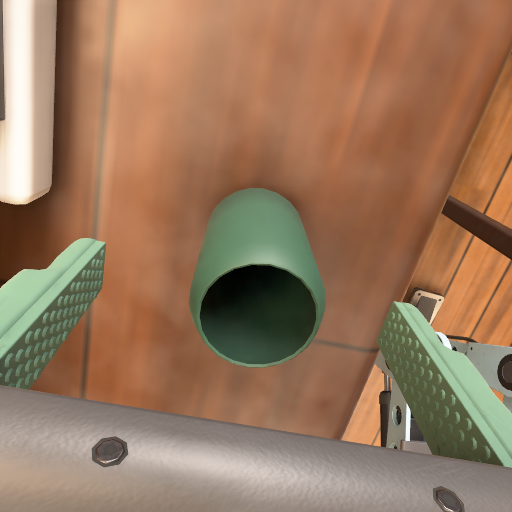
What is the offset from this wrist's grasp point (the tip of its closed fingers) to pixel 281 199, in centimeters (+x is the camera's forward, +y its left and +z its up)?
(7.7, -1.7, 4.8)

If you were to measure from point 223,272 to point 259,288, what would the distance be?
0.095 metres

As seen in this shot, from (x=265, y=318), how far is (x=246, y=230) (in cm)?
6.1

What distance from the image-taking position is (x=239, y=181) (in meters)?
0.240

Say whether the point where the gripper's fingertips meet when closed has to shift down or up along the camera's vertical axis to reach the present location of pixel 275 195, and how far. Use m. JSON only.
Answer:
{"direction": "up", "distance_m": 0.051}

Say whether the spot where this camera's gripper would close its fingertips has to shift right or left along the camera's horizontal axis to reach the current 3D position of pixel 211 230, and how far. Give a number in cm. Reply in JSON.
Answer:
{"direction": "left", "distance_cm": 2.0}

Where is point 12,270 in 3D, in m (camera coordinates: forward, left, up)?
(0.261, 0.162, -0.010)

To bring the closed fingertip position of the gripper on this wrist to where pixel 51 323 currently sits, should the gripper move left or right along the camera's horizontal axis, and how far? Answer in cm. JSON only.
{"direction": "left", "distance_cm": 5.3}

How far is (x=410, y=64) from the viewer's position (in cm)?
21.5

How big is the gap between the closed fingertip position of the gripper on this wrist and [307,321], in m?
0.046

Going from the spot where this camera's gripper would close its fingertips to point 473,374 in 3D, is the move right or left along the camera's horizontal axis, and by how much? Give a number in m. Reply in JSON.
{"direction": "right", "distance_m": 0.067}

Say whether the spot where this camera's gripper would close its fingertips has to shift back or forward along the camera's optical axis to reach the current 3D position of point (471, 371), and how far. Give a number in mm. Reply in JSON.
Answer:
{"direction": "back", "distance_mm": 34}

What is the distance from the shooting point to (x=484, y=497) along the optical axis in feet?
0.201

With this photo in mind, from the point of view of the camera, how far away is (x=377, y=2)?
0.667ft

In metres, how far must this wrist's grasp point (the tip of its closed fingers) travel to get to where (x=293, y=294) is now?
0.071

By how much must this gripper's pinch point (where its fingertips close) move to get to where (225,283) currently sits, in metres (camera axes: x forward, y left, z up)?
(0.085, 0.016, -0.002)

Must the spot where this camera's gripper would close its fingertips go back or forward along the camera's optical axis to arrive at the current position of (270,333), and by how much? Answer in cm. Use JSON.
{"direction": "forward", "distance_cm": 4.6}

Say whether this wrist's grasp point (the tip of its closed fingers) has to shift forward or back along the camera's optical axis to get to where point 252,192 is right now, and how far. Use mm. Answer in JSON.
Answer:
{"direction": "forward", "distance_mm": 76}

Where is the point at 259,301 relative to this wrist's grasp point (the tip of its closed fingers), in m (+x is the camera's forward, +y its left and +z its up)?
(0.078, -0.004, -0.012)

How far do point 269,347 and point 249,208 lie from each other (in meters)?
0.070
